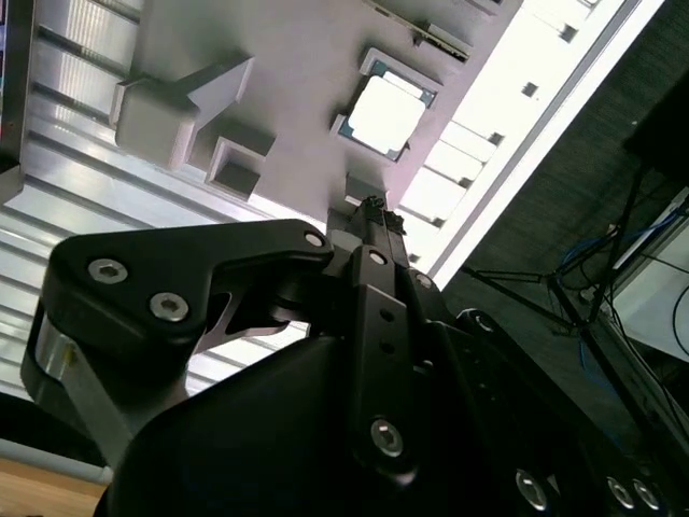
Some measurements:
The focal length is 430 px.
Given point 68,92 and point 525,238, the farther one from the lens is point 525,238.
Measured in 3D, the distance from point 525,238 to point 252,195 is 1147 millimetres.
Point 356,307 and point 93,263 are 52 millimetres apart.
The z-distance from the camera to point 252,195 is 351 millimetres.
